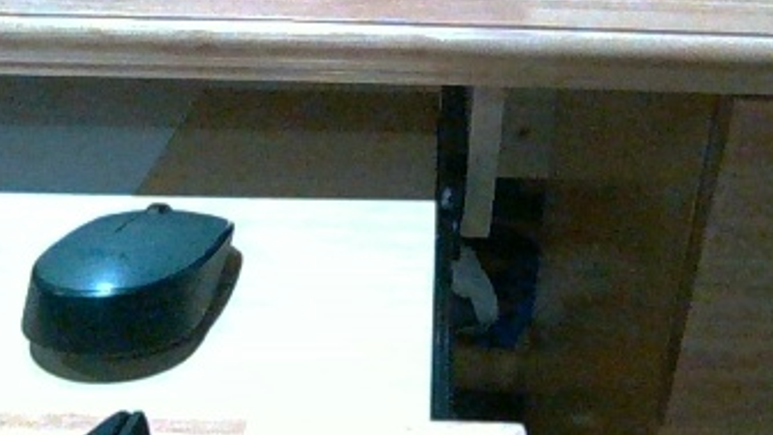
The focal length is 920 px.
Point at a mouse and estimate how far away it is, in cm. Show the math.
Location: (132, 281)
Edge pixels: (31, 281), (219, 281)
Span in pixels = 219 - 31 = 188 px
Physical span ~ 6.1 cm
Distance = focal length * physical span / span in pixels = 920 * 6.1 / 188 = 29.9 cm
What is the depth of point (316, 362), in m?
0.302
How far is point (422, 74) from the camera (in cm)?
37.5
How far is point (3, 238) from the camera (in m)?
0.368
